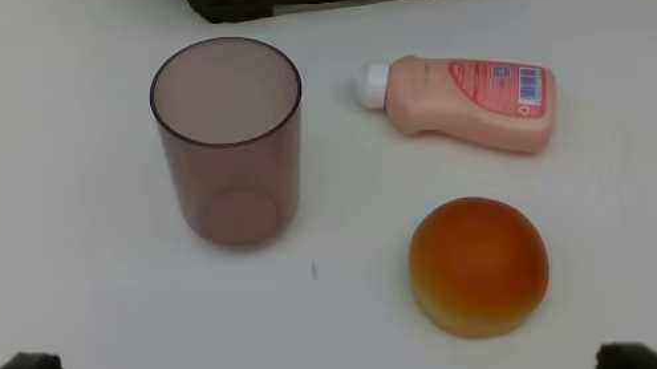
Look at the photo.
Q1. Hey, which is nearer the camera, the pink white-capped bottle @ (463,100) or the peach-like fruit @ (479,266)?
A1. the peach-like fruit

Q2. What's the minimum gripper opening that fits around the peach-like fruit @ (479,266)?
A2. approximately 6.6 cm

Q3. Measure the straight-line distance from the pink white-capped bottle @ (463,100) to the peach-like fruit @ (479,266).
A3. approximately 11.4 cm

